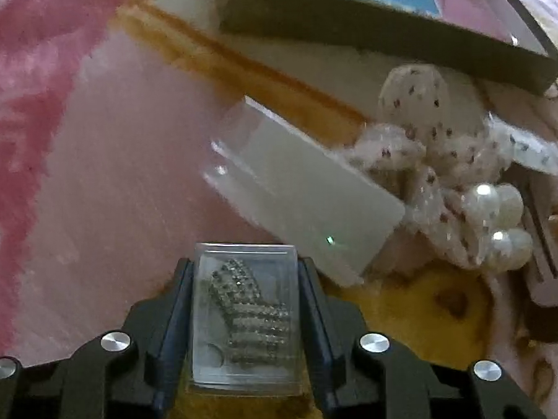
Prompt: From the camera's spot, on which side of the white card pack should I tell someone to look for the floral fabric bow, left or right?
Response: right

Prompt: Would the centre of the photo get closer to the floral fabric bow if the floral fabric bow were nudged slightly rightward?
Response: no

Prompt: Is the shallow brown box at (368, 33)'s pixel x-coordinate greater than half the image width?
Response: yes

